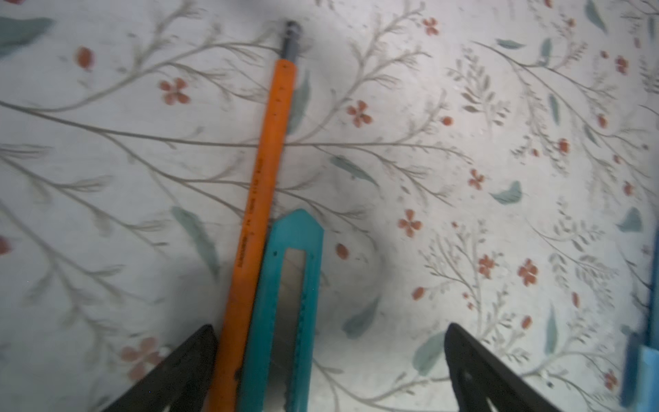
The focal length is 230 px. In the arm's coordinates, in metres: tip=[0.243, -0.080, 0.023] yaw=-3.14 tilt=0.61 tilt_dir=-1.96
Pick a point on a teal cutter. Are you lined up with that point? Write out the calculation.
Teal cutter: at (288, 303)
Going straight down, the gripper lands at: (318, 323)
Error right in the picture ≈ -0.014 m
Error up in the picture ≈ 0.011 m
Picture right, in the arm's axes = (cos(yaw), sin(yaw)) = (cos(-3.14), sin(-3.14)) = (-1.000, -0.002)
Picture up, in the arm's axes = (-sin(yaw), cos(yaw)) = (0.002, -1.000)
Move = error right × picture right + error up × picture up = -0.014 × (-1.000, -0.002) + 0.011 × (0.002, -1.000) = (0.014, -0.011) m
Goal = tip + move = (0.243, -0.080) + (0.014, -0.011) = (0.257, -0.091) m
Distance to move = √(0.014² + (-0.011)²) = 0.018 m
Lined up (within 0.02 m)? 0.018 < 0.02, so yes
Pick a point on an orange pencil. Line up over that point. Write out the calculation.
Orange pencil: at (271, 160)
Going straight down, the gripper lands at: (318, 323)
Error right in the picture ≈ -0.023 m
Error up in the picture ≈ 0.071 m
Picture right, in the arm's axes = (cos(yaw), sin(yaw)) = (cos(-3.14), sin(-3.14)) = (-1.000, -0.002)
Picture up, in the arm's axes = (-sin(yaw), cos(yaw)) = (0.002, -1.000)
Move = error right × picture right + error up × picture up = -0.023 × (-1.000, -0.002) + 0.071 × (0.002, -1.000) = (0.023, -0.071) m
Goal = tip + move = (0.243, -0.080) + (0.023, -0.071) = (0.266, -0.151) m
Distance to move = √(0.023² + (-0.071)²) = 0.075 m
Lined up already (within 0.02 m)? 0.075 ≥ 0.02, so no
